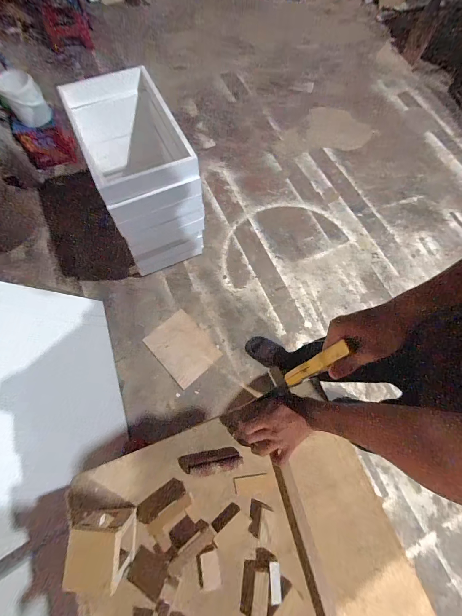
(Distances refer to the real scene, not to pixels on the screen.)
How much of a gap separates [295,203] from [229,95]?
1150 millimetres

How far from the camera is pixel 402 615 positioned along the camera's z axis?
44.8 centimetres

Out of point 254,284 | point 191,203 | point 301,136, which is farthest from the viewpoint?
point 301,136

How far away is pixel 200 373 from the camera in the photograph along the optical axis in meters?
1.294

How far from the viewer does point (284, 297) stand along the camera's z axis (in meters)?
1.434

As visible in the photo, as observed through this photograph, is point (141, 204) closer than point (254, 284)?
Yes

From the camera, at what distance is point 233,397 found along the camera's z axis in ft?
4.090

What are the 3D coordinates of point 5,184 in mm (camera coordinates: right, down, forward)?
(-1323, -725, 1617)

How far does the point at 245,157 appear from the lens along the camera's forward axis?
178.3 cm

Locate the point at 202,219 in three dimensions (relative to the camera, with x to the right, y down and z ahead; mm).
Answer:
(-128, -400, 1245)

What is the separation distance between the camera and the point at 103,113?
1.258 metres

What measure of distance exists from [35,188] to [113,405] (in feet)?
4.737

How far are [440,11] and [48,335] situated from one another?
2.863 m

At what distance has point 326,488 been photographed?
52.1 centimetres

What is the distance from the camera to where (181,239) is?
134.1 centimetres

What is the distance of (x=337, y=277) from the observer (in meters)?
1.480

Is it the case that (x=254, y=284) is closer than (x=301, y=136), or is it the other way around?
(x=254, y=284)

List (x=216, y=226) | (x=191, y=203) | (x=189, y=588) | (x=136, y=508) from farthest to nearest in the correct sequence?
(x=216, y=226), (x=191, y=203), (x=136, y=508), (x=189, y=588)

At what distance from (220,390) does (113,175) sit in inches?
50.64

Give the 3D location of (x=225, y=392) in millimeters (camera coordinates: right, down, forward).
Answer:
(-24, 382, 1249)

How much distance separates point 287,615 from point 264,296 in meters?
1.141

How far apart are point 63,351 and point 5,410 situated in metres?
0.293
